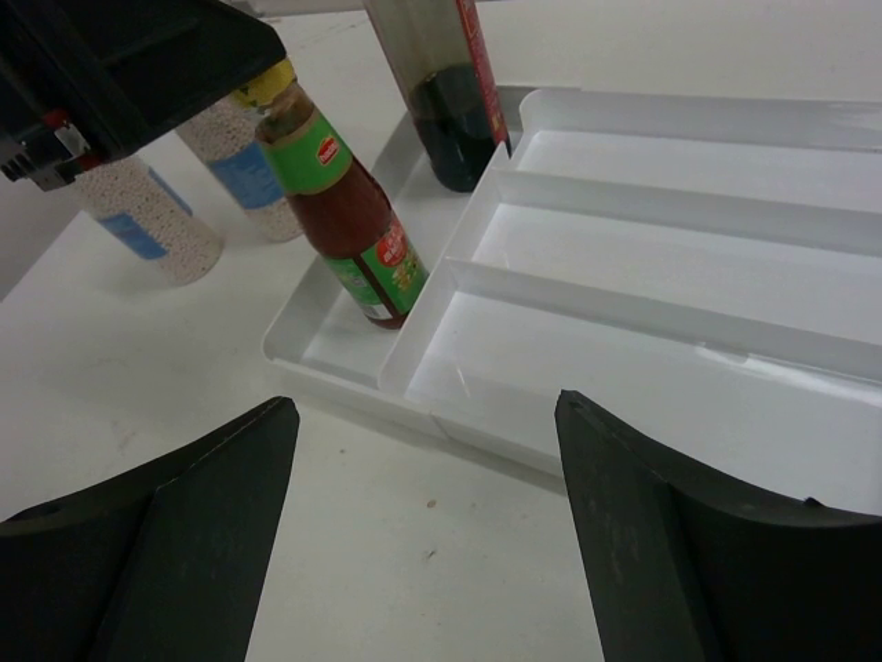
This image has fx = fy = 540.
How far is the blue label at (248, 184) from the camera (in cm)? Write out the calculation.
Physical span ≈ 4.5 cm
Edge pixels: (233, 156), (261, 207)
Apparent span = √((261 - 233)² + (207 - 156)²) = 58 px
Distance from the camera = focal length · physical span / apparent span = 540 · 4.5 / 58 = 41.9 cm
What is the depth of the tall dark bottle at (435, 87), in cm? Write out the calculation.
Physical span ≈ 5.9 cm
Edge pixels: (405, 100), (489, 65)
Apparent span = √((489 - 405)² + (100 - 65)²) = 91 px
Distance from the camera = focal length · physical span / apparent span = 540 · 5.9 / 91 = 35.0 cm
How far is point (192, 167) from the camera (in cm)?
57.3
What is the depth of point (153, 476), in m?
0.089
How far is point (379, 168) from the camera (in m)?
0.416
